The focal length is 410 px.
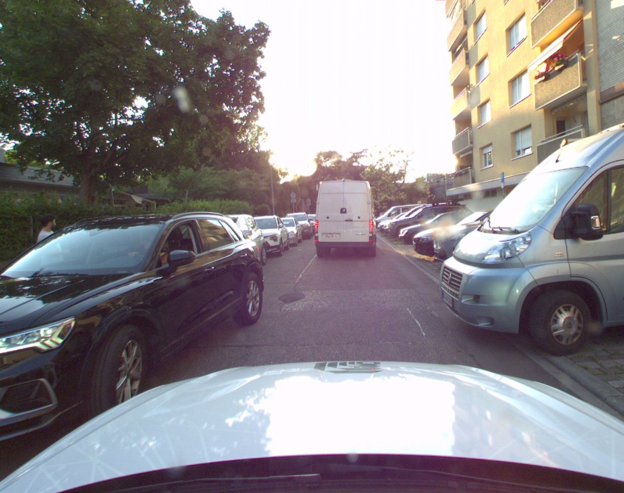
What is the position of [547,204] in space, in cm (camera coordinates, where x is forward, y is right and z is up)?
(429, 261, 46)

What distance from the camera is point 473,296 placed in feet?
15.5

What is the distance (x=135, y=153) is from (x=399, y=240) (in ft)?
42.0

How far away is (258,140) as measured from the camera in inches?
2612

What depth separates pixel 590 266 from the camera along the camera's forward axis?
411 cm

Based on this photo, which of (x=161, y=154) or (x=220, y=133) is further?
(x=220, y=133)

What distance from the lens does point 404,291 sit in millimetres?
7878

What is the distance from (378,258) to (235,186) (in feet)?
87.0

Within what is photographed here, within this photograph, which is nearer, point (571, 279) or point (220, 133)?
point (571, 279)

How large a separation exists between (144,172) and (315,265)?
11.9 m

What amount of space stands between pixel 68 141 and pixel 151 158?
2780mm

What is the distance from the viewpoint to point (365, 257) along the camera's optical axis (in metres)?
13.7

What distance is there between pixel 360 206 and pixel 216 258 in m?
8.63

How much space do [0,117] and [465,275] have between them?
14.8 meters

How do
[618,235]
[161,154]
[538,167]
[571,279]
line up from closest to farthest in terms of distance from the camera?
1. [618,235]
2. [571,279]
3. [538,167]
4. [161,154]

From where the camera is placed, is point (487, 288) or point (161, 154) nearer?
point (487, 288)

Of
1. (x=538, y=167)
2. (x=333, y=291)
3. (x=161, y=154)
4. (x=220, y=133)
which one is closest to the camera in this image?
(x=538, y=167)

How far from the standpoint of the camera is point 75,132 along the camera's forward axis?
1362 cm

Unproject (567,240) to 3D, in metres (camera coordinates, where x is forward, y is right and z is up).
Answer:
(4.14, 2.72, 0.07)

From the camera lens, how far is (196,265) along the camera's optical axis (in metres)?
4.52

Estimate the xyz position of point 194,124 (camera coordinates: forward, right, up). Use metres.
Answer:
(15.46, -4.42, 4.63)

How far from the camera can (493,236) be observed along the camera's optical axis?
479 centimetres

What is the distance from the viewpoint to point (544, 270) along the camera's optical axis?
418 cm
